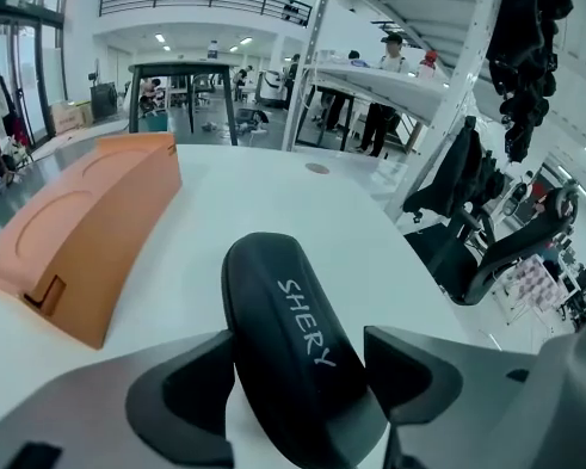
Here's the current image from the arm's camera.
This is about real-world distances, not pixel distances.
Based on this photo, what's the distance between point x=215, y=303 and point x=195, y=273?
about 0.041 m

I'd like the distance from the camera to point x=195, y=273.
about 0.168 m

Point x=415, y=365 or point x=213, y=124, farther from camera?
point x=213, y=124

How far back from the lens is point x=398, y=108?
about 0.728 m

